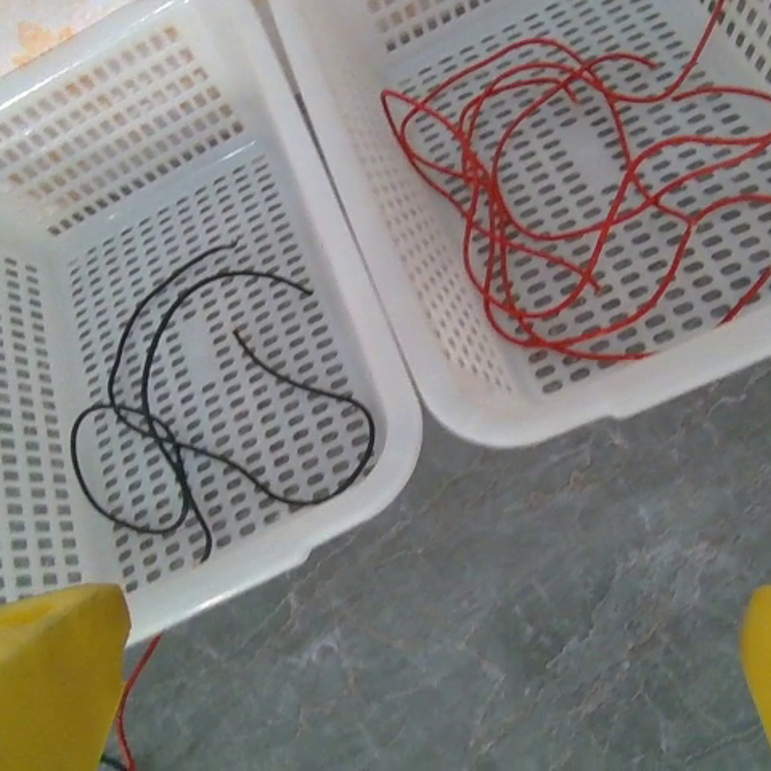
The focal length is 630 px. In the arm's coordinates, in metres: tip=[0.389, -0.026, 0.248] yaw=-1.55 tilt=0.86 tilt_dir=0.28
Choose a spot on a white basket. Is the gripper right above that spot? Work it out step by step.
White basket: pixel (145, 145)
Spot straight below the gripper: (573, 620)
Error right in the picture ≈ -0.263 m
Error up in the picture ≈ 0.307 m
Picture right, in the arm's axes = (cos(yaw), sin(yaw)) = (cos(-1.55), sin(-1.55)) = (0.021, -1.000)
Picture up, in the arm's axes = (-sin(yaw), cos(yaw)) = (1.000, 0.021)
Move = error right × picture right + error up × picture up = -0.263 × (0.021, -1.000) + 0.307 × (1.000, 0.021) = (0.301, 0.269) m
Goal = tip + move = (0.389, -0.026) + (0.301, 0.269) = (0.690, 0.243) m
Length of the move = √(0.301² + 0.269²) = 0.404 m
Lined up (within 0.02 m)? 0.404 ≥ 0.02, so no
